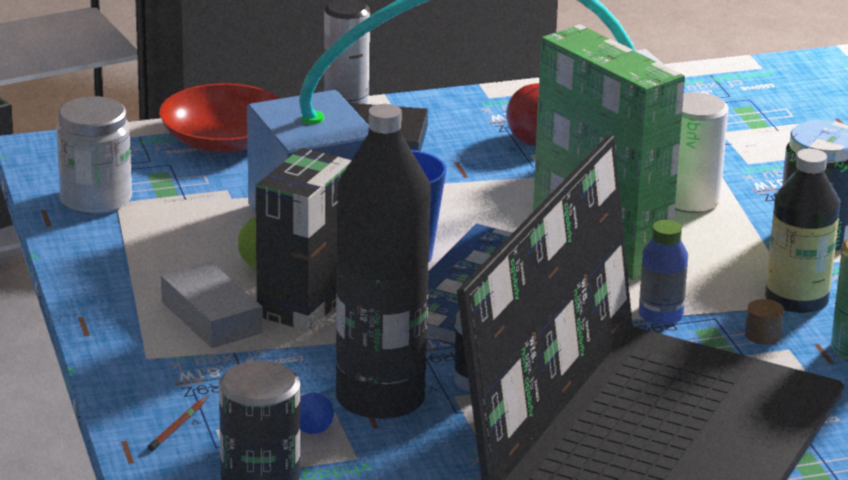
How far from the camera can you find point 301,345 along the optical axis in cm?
262.6

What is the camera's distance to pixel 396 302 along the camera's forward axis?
8.040 feet

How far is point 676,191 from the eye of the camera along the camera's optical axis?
2.88 meters

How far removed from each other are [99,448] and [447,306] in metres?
0.41

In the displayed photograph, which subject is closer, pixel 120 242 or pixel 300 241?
pixel 300 241

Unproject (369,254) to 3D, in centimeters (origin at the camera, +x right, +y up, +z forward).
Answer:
(-5.1, -1.4, 242.5)

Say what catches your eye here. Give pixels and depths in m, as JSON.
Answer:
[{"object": "bottle", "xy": [382, 274], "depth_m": 2.433}, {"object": "laptop", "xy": [608, 372], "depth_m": 2.573}]

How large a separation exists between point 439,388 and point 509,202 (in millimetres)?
400

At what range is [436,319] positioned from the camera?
2.64 metres

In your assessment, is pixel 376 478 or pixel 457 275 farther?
pixel 457 275

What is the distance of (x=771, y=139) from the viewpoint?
3061 mm

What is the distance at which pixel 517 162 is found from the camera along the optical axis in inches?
117.89

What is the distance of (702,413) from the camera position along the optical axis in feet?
8.23

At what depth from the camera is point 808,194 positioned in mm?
2650

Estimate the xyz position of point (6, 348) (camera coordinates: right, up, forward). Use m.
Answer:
(-0.646, -0.168, 4.006)

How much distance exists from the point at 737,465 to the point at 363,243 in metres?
0.41

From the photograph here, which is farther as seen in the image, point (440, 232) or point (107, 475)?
point (440, 232)

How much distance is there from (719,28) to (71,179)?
250.8cm
